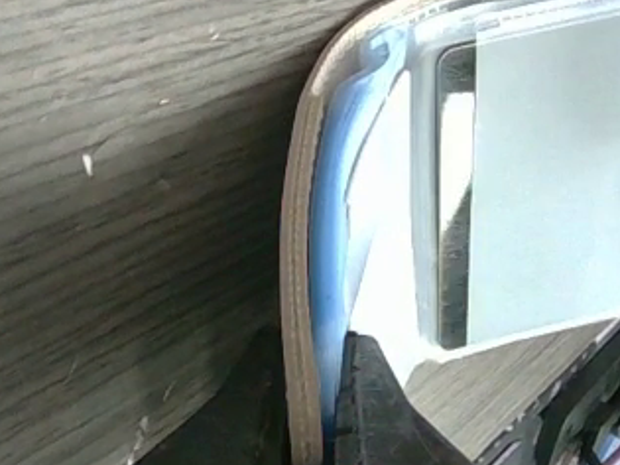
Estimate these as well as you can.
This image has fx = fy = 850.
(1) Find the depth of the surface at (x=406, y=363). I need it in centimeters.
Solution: around 19.7 centimeters
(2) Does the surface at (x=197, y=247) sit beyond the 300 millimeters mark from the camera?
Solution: no
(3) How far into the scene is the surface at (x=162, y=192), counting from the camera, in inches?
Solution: around 4.8 inches
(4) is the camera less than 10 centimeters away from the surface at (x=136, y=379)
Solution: no
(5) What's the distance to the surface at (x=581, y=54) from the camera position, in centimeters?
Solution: around 15.2 centimeters
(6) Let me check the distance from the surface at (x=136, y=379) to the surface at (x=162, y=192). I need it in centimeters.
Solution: around 3.3 centimeters
